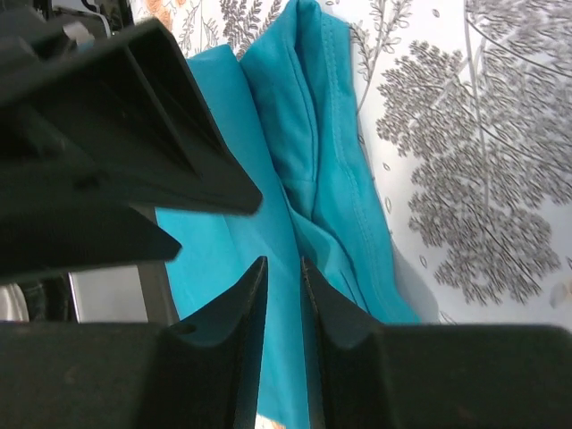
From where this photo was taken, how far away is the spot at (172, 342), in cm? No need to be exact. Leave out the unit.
4

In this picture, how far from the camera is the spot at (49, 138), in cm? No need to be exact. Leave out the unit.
8

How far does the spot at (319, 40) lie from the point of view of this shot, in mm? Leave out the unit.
185

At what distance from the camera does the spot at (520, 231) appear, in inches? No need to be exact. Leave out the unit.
5

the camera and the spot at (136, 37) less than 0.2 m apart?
yes

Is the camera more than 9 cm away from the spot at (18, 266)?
yes

